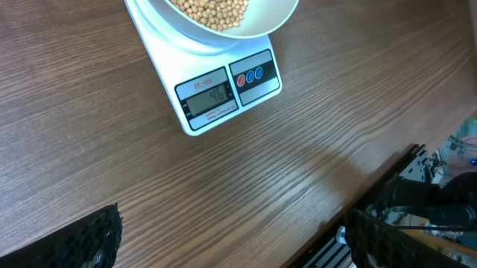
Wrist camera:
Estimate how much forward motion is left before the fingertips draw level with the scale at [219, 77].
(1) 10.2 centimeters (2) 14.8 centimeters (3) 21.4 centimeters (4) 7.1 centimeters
(3)
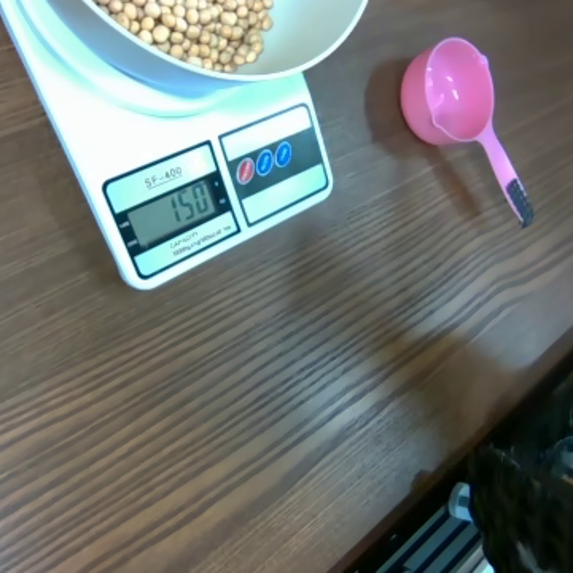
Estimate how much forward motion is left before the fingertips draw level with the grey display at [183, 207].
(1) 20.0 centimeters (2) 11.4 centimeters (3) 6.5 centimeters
(1)
